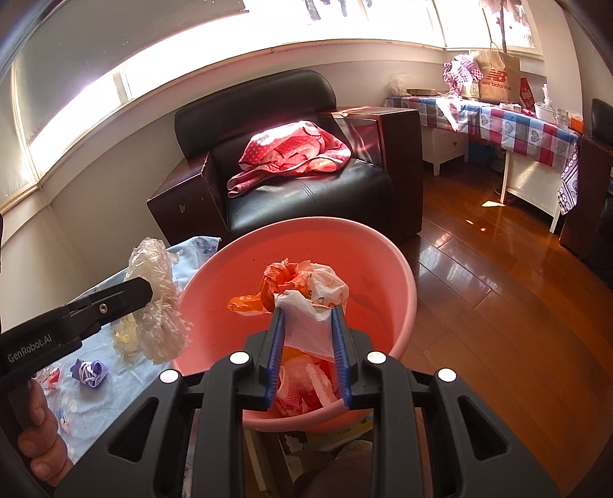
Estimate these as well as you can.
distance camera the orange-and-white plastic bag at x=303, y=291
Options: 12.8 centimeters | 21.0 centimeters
12.8 centimeters

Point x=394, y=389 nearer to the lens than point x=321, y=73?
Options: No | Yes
Yes

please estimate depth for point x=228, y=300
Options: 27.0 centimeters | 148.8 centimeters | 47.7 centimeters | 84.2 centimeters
27.0 centimeters

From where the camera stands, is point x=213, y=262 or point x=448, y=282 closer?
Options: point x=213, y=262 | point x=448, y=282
point x=213, y=262

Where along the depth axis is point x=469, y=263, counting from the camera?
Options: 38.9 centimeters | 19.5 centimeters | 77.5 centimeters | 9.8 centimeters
77.5 centimeters

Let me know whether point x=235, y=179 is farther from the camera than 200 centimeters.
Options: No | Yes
No

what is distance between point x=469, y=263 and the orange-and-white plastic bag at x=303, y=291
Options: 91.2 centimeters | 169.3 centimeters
91.2 centimeters

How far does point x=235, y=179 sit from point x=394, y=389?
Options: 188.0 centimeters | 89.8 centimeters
89.8 centimeters

